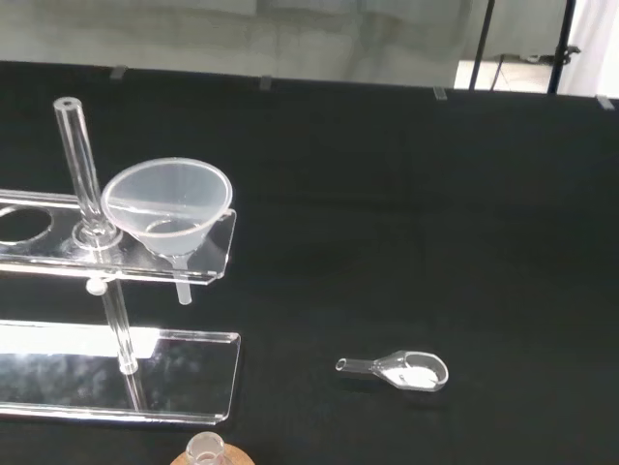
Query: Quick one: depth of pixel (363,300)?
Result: 63.8 cm.
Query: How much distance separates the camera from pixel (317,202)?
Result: 76.1 cm.
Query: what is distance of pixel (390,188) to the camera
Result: 79.3 cm.
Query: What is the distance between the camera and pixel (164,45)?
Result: 122.4 cm.
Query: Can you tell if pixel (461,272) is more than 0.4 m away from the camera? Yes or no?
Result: Yes.
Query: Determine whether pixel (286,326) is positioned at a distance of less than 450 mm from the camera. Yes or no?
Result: No.
